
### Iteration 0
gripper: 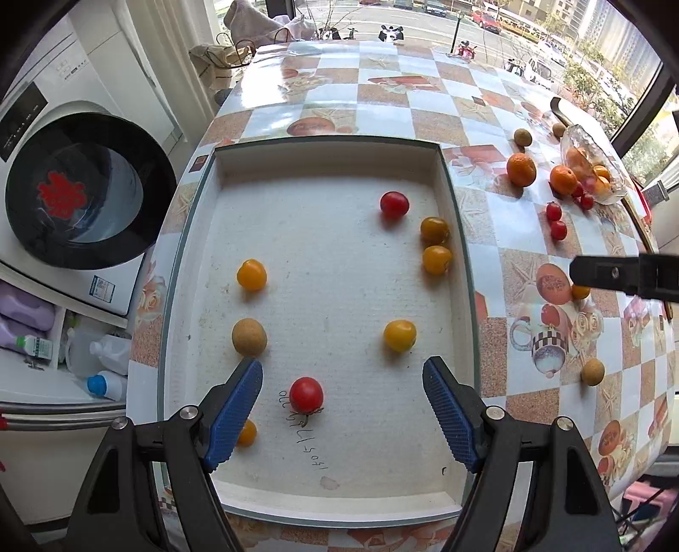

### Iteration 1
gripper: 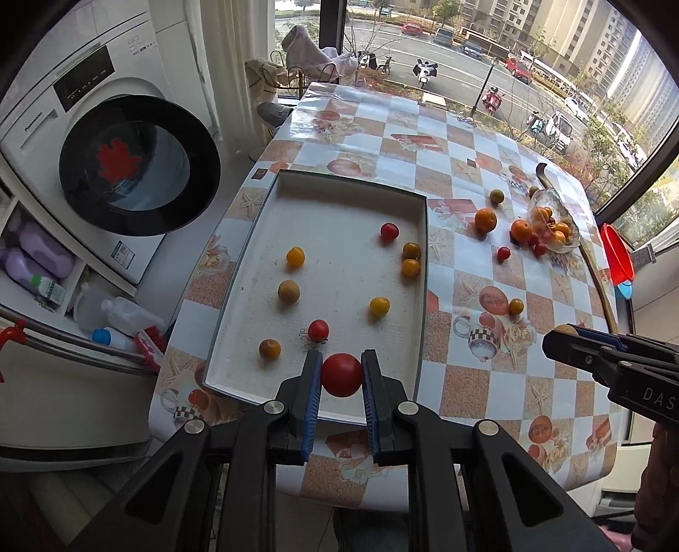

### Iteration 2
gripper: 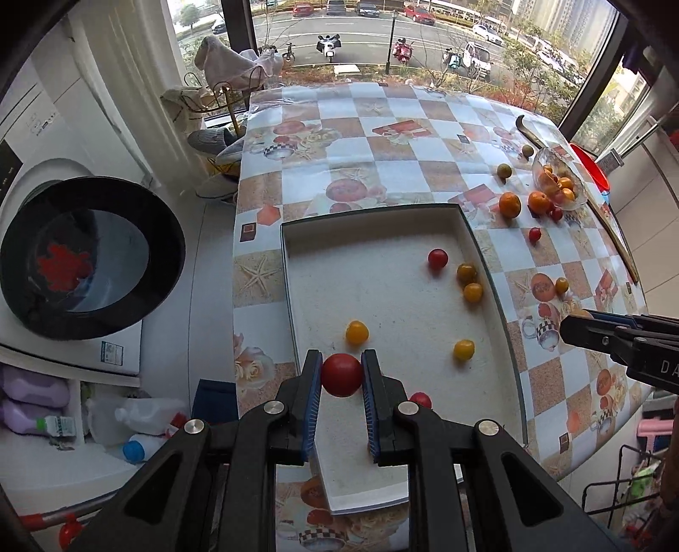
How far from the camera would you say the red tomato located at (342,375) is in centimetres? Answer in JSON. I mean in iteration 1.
{"result_cm": 11.2}

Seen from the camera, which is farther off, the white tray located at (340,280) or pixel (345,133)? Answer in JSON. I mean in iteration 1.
{"result": "pixel (345,133)"}

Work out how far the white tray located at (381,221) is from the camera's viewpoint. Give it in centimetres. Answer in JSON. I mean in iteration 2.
{"result_cm": 29.4}

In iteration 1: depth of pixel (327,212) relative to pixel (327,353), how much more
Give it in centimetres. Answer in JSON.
{"result_cm": 7.3}

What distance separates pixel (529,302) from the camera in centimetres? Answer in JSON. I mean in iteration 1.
{"result_cm": 32.7}

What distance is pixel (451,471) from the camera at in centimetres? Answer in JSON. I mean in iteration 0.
{"result_cm": 15.0}

